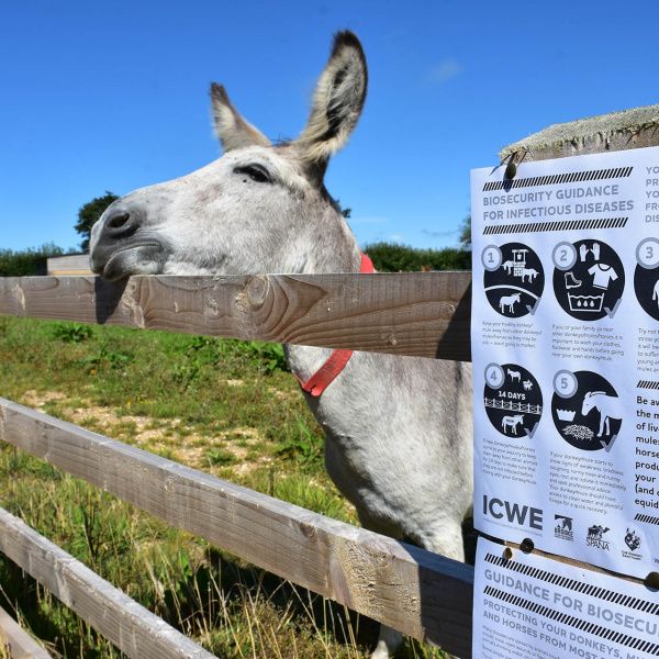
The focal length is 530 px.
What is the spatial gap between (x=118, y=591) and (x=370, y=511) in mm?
1091

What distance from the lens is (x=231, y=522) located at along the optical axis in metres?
1.59

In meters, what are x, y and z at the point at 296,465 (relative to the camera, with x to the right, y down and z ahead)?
(-0.33, 1.32, 5.16)

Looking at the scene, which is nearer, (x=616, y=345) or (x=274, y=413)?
(x=616, y=345)

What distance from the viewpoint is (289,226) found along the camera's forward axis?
251 cm

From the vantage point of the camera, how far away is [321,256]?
2.51 meters

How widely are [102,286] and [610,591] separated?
1.88m

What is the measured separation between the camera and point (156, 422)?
6.55 metres

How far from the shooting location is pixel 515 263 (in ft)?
2.88

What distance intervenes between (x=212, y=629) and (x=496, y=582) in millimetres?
2100

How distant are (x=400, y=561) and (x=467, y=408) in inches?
60.2

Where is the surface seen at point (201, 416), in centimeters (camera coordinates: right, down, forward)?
(-161, 110, 666)

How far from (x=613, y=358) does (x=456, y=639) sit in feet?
2.25

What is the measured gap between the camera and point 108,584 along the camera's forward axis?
81.4 inches

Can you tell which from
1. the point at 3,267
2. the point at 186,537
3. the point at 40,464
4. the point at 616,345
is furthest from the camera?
the point at 3,267

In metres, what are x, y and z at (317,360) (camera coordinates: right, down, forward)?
(-0.05, 0.13, 2.27)

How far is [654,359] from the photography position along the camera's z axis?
73cm

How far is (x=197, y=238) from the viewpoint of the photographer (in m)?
2.29

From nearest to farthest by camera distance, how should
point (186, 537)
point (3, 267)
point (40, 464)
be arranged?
point (186, 537) < point (40, 464) < point (3, 267)

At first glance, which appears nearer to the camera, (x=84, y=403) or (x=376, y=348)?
(x=376, y=348)

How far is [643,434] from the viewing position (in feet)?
2.46

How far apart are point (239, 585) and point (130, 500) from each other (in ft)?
3.41
